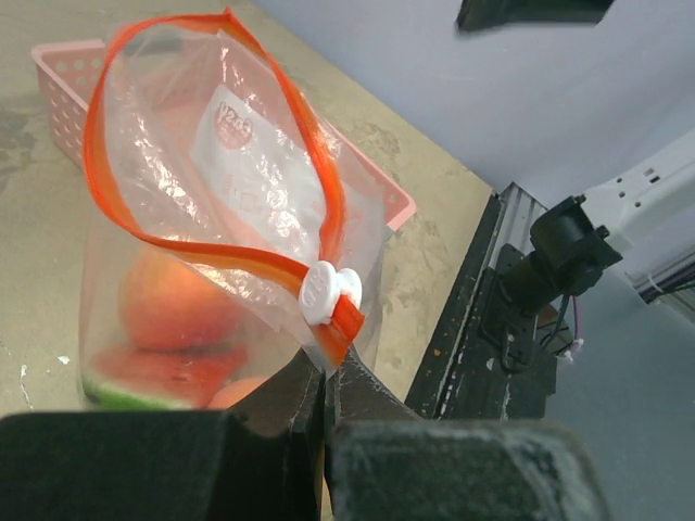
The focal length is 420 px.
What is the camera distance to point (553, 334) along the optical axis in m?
0.54

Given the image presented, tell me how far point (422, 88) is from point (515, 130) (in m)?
0.17

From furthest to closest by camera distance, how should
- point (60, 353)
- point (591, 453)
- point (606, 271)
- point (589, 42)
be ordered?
1. point (606, 271)
2. point (589, 42)
3. point (591, 453)
4. point (60, 353)

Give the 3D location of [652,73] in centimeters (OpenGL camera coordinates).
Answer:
(42.6, 27.2, -59.5)

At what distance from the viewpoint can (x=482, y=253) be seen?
0.60 m

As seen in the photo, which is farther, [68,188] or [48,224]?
[68,188]

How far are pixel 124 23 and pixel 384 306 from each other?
1.584 feet

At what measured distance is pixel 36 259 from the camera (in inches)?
12.18

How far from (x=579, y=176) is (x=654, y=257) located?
19.3 centimetres

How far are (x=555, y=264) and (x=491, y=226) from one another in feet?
0.67

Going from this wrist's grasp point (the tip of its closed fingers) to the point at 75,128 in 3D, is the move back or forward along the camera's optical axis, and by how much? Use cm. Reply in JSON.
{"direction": "forward", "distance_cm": 18.8}

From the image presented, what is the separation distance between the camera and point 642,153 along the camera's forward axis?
0.66 m

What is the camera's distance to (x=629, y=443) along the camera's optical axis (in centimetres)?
48.5

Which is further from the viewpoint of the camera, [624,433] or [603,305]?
[603,305]

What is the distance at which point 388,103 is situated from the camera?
30.34 inches

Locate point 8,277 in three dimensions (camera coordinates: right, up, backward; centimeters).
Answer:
(-24.3, -0.9, -29.4)

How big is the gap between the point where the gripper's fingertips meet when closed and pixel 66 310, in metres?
0.25

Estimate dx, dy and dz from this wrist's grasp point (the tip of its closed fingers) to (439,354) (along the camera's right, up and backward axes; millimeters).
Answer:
(99, -70, -296)

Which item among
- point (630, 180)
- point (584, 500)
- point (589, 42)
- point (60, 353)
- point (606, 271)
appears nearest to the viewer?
point (584, 500)

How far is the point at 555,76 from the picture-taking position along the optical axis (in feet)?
2.12

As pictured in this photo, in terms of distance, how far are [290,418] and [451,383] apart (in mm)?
378

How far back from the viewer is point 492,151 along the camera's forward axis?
0.75 meters

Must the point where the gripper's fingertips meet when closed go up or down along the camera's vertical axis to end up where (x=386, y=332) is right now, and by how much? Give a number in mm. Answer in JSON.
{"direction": "down", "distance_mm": 44}

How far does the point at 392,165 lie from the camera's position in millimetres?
626

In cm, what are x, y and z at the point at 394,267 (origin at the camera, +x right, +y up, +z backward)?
(4.8, -0.4, -49.2)

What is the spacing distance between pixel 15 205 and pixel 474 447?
0.41m

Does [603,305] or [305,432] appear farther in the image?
[603,305]
